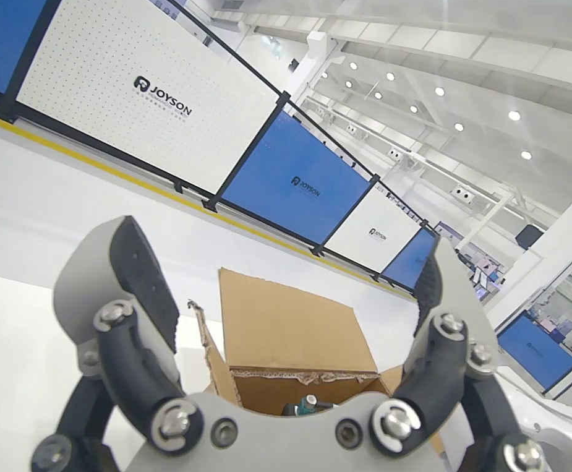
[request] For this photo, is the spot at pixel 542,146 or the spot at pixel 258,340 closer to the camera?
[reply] The spot at pixel 258,340 is closest.
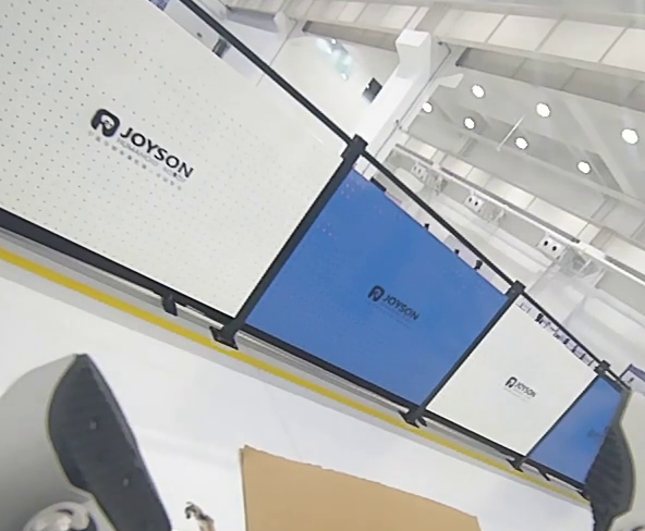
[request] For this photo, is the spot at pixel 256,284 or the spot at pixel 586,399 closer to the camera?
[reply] The spot at pixel 256,284 is closest.
